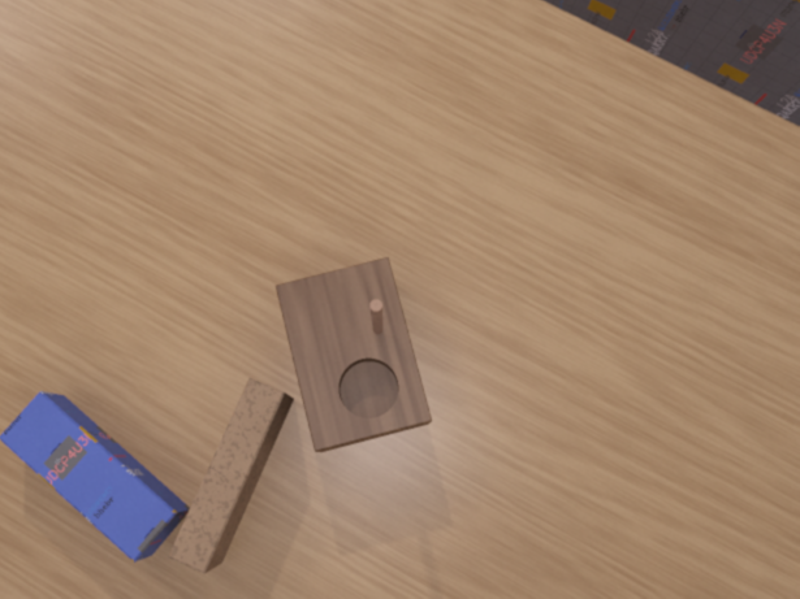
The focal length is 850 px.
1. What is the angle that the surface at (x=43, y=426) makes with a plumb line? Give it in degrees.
90°
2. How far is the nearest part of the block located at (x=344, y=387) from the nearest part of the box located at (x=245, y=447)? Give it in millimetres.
6 mm
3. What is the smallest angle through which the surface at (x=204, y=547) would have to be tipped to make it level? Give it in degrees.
1°
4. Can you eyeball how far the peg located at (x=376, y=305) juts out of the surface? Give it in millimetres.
53 mm
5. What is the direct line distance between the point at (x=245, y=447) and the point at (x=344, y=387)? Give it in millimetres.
46 mm
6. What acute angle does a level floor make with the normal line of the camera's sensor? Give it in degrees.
79°
